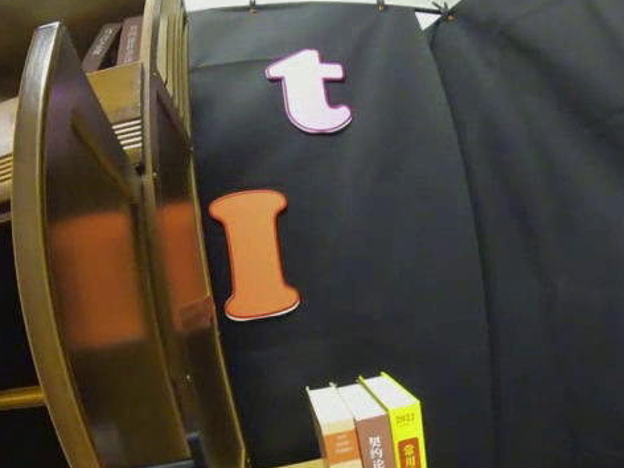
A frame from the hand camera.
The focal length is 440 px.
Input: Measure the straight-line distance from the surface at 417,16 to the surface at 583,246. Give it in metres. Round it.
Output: 1.05 m
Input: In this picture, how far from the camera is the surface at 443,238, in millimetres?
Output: 1072 mm
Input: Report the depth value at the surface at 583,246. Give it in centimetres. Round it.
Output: 76 cm
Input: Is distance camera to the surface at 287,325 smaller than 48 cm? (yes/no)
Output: No
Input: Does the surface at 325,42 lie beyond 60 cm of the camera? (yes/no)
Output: Yes
